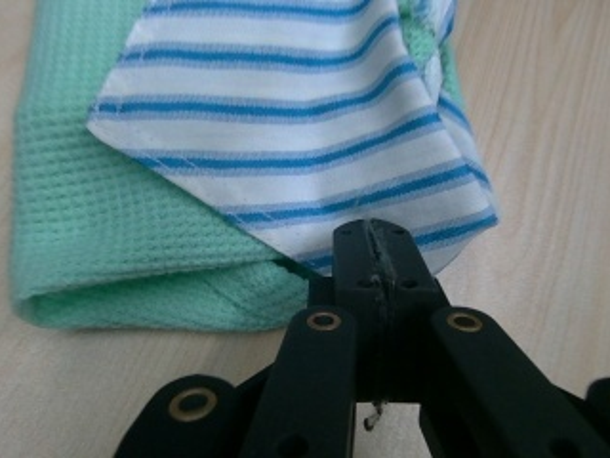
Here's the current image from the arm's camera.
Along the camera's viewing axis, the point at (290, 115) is 12.2 cm out.
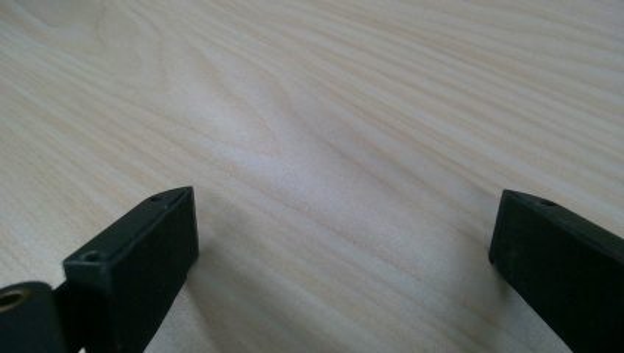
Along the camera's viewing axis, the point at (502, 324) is 8.9 cm out.
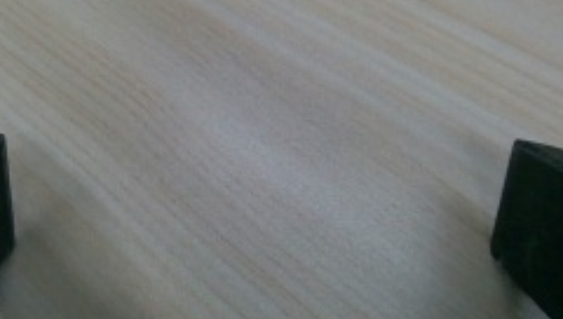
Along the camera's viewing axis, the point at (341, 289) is 9.9 cm out.
